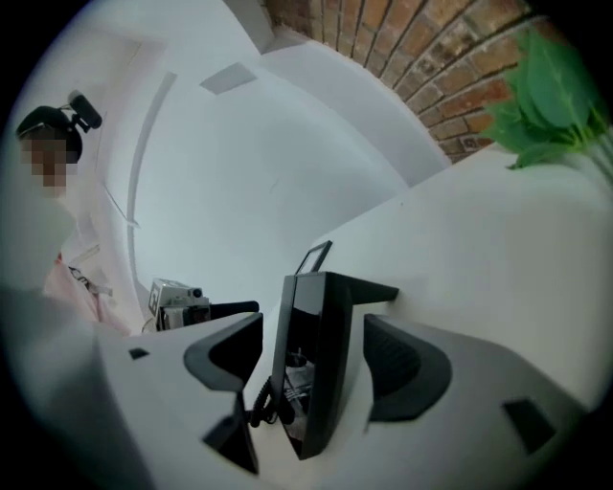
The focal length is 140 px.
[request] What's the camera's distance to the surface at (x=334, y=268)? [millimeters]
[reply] Approximately 340 millimeters
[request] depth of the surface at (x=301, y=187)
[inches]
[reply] Approximately 25.4 inches
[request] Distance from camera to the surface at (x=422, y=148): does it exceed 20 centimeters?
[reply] Yes
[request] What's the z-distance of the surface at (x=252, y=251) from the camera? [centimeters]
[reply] Approximately 79.7 centimeters
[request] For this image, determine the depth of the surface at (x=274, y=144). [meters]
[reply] Approximately 0.576 meters
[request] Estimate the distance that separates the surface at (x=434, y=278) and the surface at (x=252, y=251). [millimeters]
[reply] Approximately 818 millimeters
